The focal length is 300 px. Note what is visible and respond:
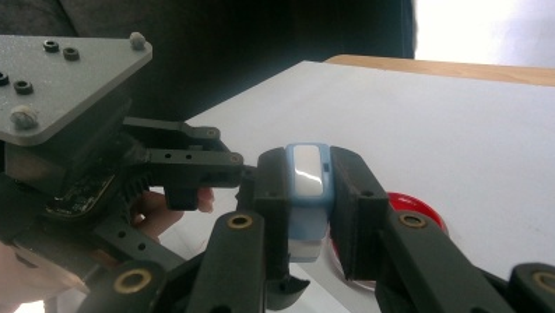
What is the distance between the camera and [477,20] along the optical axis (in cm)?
139.2

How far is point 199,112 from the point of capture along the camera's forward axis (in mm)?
1245

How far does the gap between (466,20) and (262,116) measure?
4.778 feet

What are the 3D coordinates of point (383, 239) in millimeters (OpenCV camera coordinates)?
(25, 20, 72)

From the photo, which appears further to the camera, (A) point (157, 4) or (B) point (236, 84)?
(B) point (236, 84)

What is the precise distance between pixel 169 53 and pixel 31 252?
3.690ft

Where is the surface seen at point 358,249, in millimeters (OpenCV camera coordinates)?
(20, 23, 76)

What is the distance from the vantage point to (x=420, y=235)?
64 millimetres

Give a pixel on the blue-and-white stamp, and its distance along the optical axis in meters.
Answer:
(306,192), 0.088 meters

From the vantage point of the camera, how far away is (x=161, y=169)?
5.90 inches

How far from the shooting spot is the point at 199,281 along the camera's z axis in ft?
0.17

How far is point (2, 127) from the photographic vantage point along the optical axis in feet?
0.29

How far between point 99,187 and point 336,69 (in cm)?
47.7

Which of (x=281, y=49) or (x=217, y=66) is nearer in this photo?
(x=217, y=66)

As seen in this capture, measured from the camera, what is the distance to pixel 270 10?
4.222 feet

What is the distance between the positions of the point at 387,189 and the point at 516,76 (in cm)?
29.7

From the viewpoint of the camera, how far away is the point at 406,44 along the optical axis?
1.42m

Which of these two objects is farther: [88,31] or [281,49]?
[281,49]
